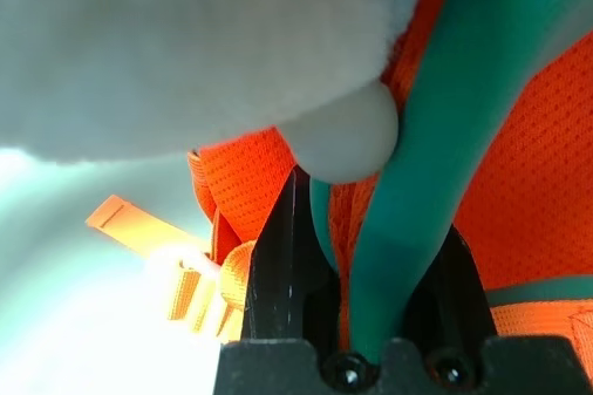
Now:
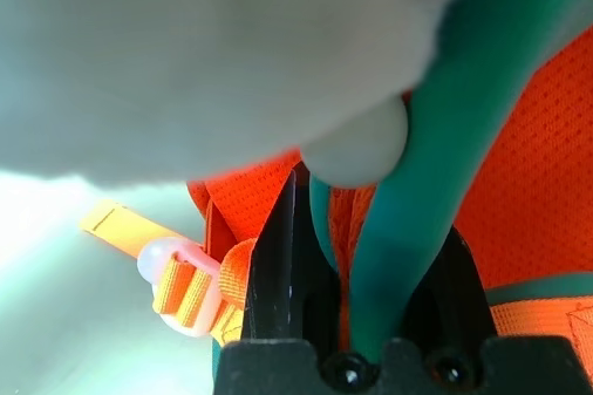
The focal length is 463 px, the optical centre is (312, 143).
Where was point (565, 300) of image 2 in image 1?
[567, 303]
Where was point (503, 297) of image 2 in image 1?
[504, 298]
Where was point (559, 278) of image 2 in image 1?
[561, 281]
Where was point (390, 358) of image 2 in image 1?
on the gripper
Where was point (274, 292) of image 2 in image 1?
on the gripper
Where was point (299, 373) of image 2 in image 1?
on the gripper
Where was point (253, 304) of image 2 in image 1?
on the gripper
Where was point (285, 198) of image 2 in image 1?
on the gripper
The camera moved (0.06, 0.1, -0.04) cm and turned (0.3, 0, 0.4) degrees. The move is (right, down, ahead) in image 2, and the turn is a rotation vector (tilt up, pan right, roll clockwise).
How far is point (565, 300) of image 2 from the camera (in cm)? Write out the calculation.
In image 1: (567, 303)
Lens distortion: small
Without the rotation = (567, 303) rotated by (-0.3, 0, -0.4) degrees = (569, 304)
Shift in x = 569 - 565 = 4 px, too small to triangulate
Estimated depth: about 12.4 cm
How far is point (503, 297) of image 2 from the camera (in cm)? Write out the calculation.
In image 1: (504, 298)
Lens distortion: small
Without the rotation = (504, 298) rotated by (-0.3, 0, -0.4) degrees = (505, 299)
Shift in x = 505 - 503 = 2 px, too small to triangulate
Estimated depth: about 13.0 cm
